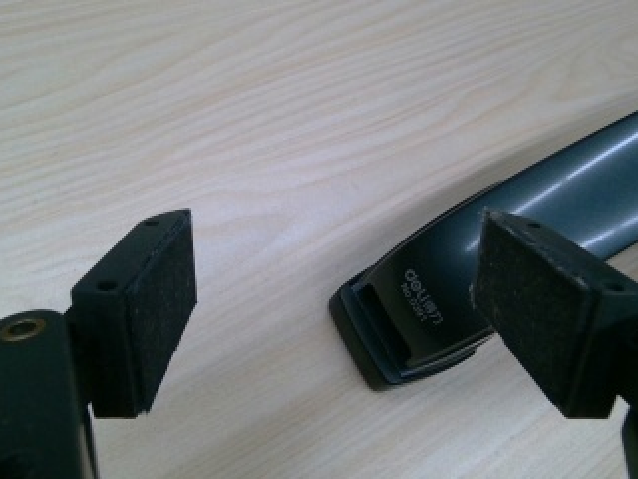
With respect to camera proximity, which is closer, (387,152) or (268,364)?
(268,364)

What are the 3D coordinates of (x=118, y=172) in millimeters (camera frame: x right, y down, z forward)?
(-96, -32, 204)

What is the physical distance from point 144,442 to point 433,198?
17.4cm

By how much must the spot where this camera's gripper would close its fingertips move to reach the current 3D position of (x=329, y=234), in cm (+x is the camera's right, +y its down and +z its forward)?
(-0.2, -0.4, 9.8)

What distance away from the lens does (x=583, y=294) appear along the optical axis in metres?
0.073

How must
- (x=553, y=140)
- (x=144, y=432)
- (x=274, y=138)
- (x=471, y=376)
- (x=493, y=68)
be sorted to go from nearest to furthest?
1. (x=144, y=432)
2. (x=471, y=376)
3. (x=274, y=138)
4. (x=553, y=140)
5. (x=493, y=68)

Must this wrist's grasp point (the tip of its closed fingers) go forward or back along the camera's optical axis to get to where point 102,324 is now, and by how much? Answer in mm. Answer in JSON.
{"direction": "back", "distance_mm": 42}

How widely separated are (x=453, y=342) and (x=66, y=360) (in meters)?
0.123

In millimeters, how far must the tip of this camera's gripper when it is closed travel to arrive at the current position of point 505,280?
38

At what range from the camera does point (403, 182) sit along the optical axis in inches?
9.10

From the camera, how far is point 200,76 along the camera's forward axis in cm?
23.9

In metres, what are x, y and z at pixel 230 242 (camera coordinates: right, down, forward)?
(-0.041, 0.001, 0.198)

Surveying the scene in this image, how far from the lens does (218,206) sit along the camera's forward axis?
0.205 metres

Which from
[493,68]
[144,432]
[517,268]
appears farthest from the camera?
[493,68]

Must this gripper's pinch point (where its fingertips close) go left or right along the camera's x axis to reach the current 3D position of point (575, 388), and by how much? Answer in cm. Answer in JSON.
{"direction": "right", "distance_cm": 3.8}

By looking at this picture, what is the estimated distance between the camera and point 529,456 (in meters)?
0.181

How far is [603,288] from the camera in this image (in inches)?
2.86

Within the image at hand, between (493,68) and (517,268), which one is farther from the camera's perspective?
(493,68)

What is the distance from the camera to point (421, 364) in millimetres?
160

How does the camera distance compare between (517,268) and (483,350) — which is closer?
(517,268)

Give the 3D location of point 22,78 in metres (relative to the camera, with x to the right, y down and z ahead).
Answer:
(-0.153, -0.083, 0.217)

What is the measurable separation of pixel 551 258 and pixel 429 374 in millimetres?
107

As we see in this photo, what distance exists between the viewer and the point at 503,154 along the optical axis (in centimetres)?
25.3

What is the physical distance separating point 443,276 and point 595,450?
113 mm

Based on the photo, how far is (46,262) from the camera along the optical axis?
0.179m

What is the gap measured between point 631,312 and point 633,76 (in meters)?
0.317

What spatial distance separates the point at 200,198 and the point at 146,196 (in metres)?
0.025
